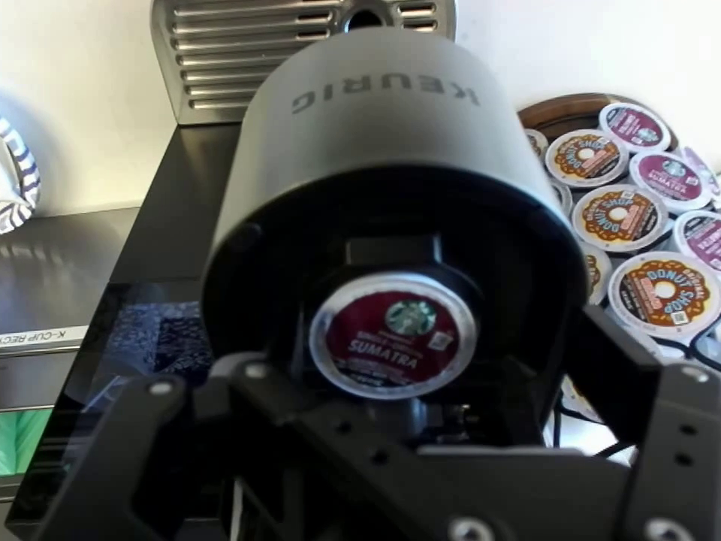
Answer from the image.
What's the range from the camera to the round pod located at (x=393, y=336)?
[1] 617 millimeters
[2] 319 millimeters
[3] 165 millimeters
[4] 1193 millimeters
[3]
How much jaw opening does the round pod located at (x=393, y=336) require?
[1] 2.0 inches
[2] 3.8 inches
[1]
